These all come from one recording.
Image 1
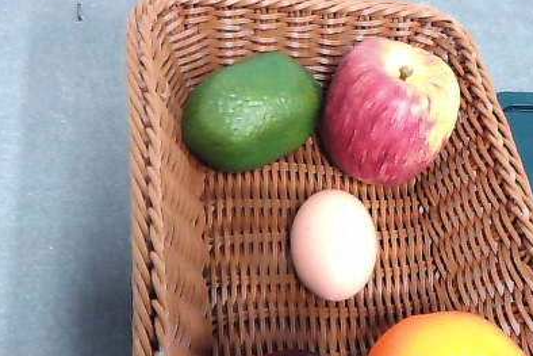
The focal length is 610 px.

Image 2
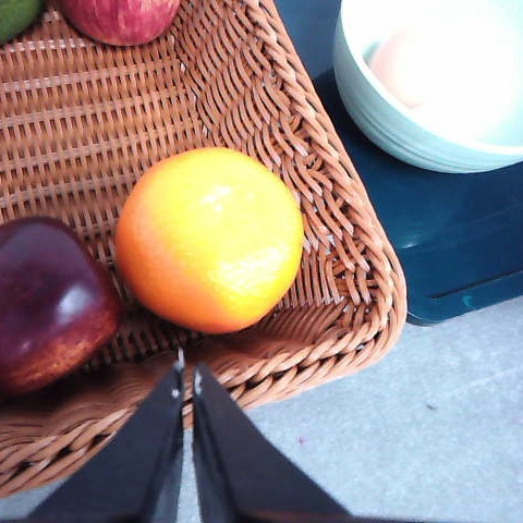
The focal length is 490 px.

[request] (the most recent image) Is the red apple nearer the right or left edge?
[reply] left
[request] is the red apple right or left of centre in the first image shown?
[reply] right
